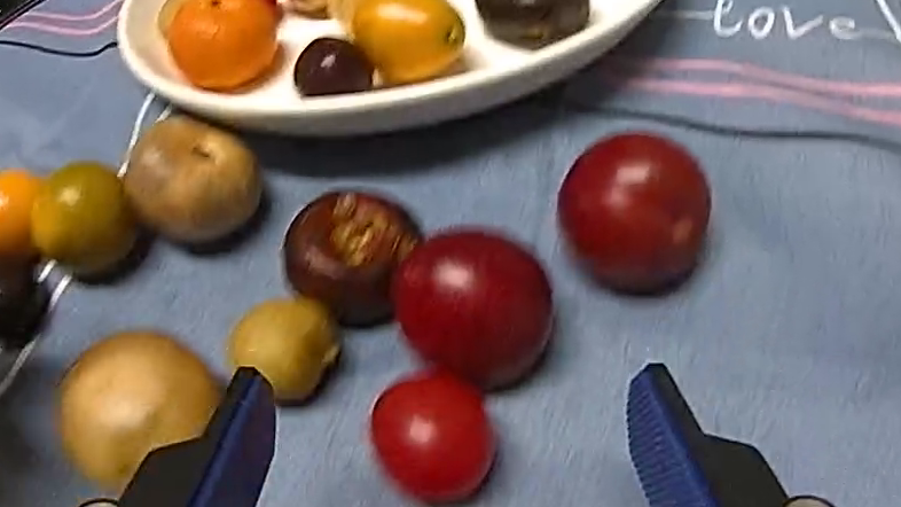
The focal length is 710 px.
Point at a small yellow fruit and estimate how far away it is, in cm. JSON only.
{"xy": [284, 348], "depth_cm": 16.7}
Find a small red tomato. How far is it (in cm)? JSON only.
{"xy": [433, 436], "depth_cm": 14.3}
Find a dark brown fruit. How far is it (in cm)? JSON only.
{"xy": [351, 256], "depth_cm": 18.8}
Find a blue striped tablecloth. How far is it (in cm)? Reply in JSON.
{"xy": [867, 256], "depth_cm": 18.1}
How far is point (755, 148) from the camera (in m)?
0.218
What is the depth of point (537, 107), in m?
0.247
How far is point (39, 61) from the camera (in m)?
0.332
